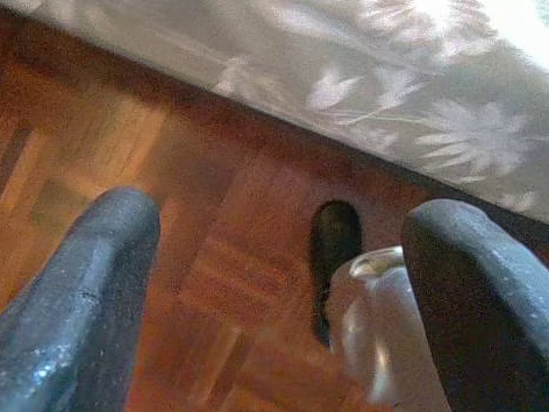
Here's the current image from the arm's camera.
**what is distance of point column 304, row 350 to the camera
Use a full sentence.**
The estimated depth of point column 304, row 350 from the camera is 67.4 centimeters.

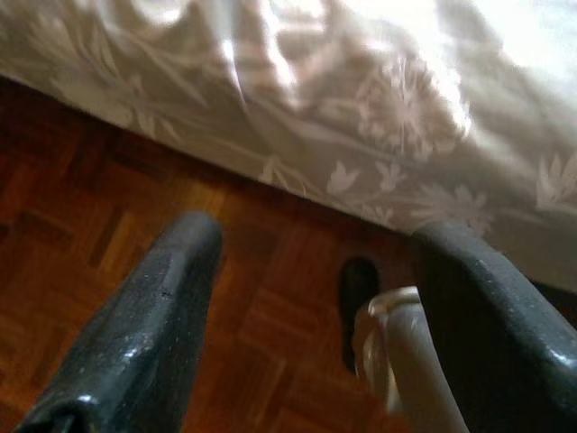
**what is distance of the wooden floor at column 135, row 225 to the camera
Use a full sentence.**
The estimated depth of the wooden floor at column 135, row 225 from the camera is 72.8 centimeters.

